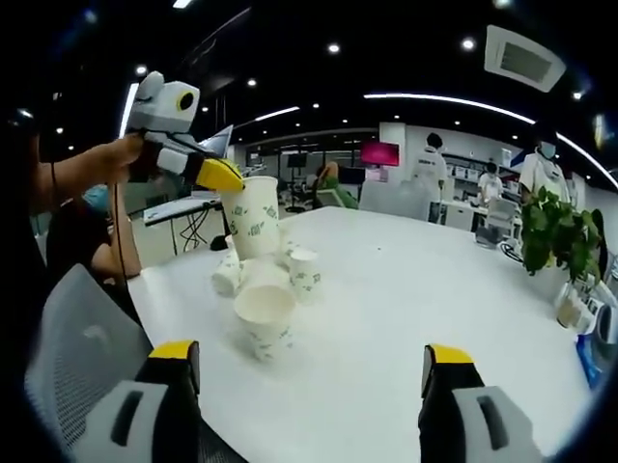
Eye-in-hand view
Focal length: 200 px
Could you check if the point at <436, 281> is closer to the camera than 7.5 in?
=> No
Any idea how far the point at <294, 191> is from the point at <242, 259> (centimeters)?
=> 504.4
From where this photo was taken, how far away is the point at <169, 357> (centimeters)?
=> 6.6
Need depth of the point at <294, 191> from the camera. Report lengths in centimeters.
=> 505.4
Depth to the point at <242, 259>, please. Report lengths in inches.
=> 8.6
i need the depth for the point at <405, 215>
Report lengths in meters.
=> 1.087
